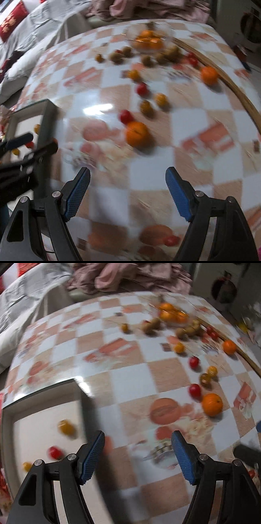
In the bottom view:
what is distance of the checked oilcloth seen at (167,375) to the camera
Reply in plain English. Looks like 20.5 cm.
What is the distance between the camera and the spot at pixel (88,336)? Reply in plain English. I'd say 25.7 cm.
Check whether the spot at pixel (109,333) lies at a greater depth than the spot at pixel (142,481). yes
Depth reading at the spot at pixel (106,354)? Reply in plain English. Maybe 22.9 cm.
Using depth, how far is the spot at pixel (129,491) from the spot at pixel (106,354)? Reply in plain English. Just about 23.7 cm.
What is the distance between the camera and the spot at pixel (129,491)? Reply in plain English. Close to 13.2 cm.
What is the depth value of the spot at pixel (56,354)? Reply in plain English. About 24.1 cm from the camera.
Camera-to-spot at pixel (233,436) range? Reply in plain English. Maybe 15.3 cm.
